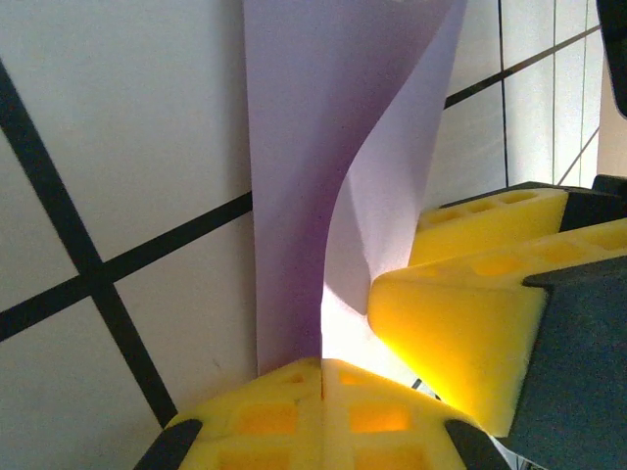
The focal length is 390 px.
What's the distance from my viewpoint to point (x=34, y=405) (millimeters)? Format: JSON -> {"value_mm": 60}
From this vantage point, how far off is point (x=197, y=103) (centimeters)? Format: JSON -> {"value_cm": 7.4}
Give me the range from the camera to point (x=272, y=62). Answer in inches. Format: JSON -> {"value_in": 3.4}
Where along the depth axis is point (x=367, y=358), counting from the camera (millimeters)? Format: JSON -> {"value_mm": 114}
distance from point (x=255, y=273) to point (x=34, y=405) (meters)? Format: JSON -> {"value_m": 0.046}
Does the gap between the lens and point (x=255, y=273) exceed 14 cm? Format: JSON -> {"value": false}
